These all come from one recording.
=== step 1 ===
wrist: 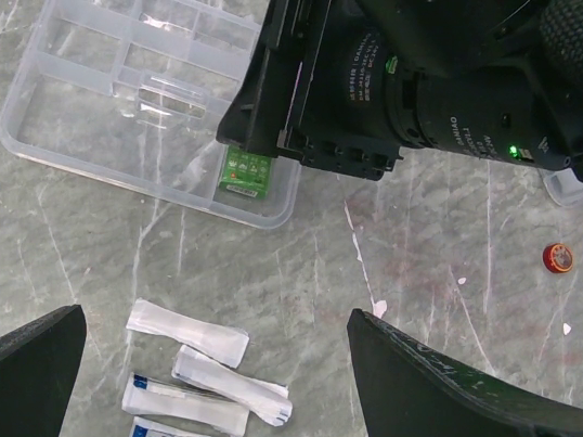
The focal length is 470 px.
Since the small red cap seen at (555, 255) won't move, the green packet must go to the right in the image to meet it.
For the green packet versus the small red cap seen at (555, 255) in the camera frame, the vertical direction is up.
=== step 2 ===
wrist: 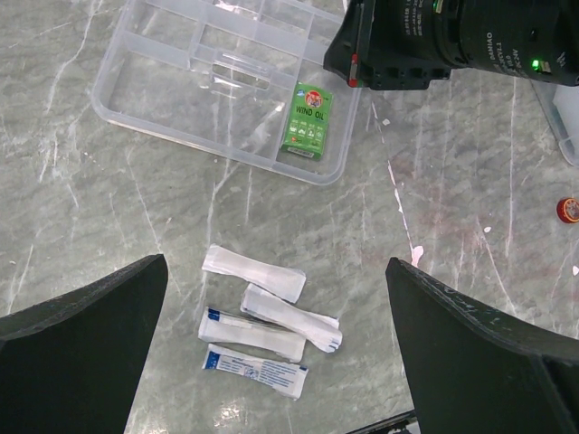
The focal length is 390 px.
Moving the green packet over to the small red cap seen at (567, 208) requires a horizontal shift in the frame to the right.
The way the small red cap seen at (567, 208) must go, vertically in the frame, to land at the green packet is up.
